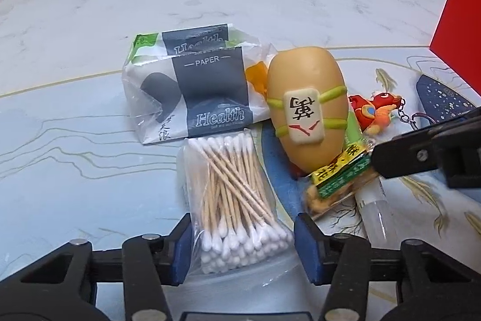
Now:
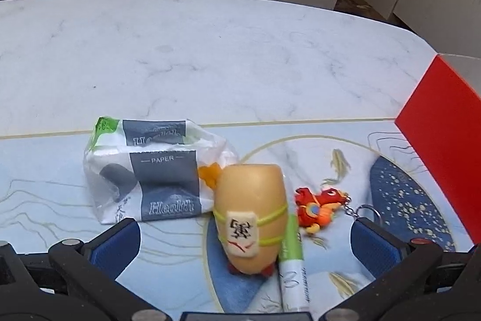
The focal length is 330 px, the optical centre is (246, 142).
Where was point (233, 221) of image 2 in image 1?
[293, 99]
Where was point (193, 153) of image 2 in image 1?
[239, 49]
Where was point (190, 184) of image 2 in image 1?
[238, 90]
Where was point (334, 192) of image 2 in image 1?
[387, 95]
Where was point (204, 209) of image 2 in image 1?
[255, 115]
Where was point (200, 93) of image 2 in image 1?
hidden
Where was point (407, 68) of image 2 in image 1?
[430, 9]
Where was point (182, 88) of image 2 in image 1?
hidden
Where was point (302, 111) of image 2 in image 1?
[338, 39]
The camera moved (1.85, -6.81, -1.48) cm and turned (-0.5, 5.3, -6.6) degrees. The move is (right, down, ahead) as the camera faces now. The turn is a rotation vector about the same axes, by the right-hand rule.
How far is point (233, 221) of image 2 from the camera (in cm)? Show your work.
Match in image 1: (293, 99)
Lens distortion: small
Without the rotation = (293, 99) rotated by (0.5, -5.3, 6.6) degrees = (267, 100)
Shift in y = 100 - 221 = -121 px
Pixels from centre = 100 - 142 = -42 px
Depth = (focal length × move down - pixels from centre × move ahead) / shift = (330 × (-6.81) - (-42) × (-1.48)) / (-121) = (-2247.3 - 62.16) / (-121) = -2309.46 / (-121) = 19.1 cm
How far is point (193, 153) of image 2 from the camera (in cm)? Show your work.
Match in image 1: (239, 49)
Lens distortion: small
Without the rotation = (239, 49) rotated by (0.5, -5.3, 6.6) degrees = (219, 43)
Shift in y = 43 - 153 = -110 px
Pixels from centre = 43 - 142 = -99 px
Depth = (focal length × move down - pixels from centre × move ahead) / shift = (330 × (-6.81) - (-99) × (-1.48)) / (-110) = (-2247.3 - 146.52) / (-110) = -2393.82 / (-110) = 21.8 cm
